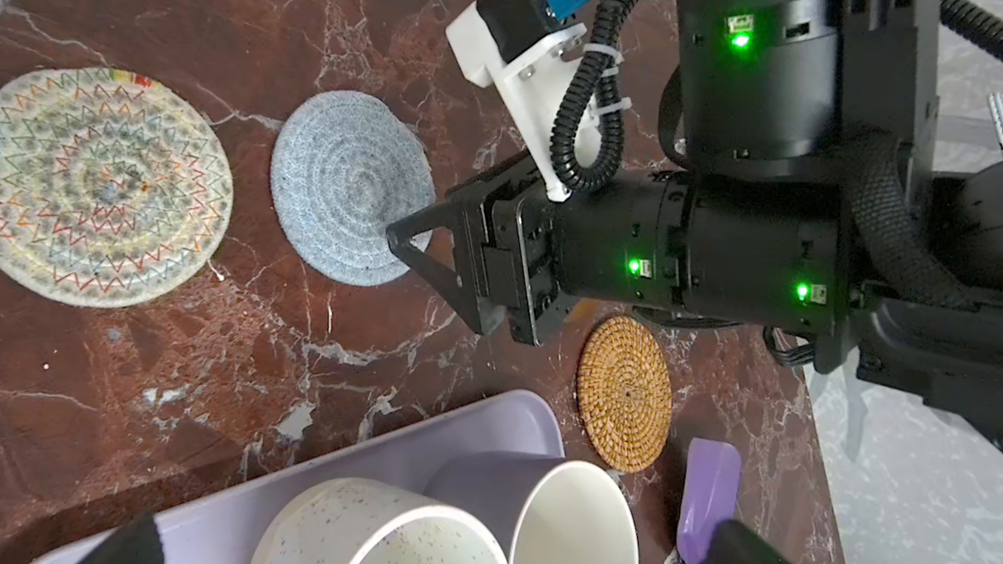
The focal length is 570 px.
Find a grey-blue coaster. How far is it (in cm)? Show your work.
Location: (352, 180)
Endpoints: (317, 269), (381, 102)
Size in the image = sqrt((381 - 317)**2 + (269 - 102)**2) = 179 px
True size ~ 10.5 cm
Distance from the camera = focal length * true size / size in the image = 570 * 10.5 / 179 = 33.4 cm
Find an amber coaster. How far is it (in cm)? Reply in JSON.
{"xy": [626, 399], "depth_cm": 43.0}
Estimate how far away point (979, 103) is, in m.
0.538
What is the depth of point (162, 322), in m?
0.264
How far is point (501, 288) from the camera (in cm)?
25.1
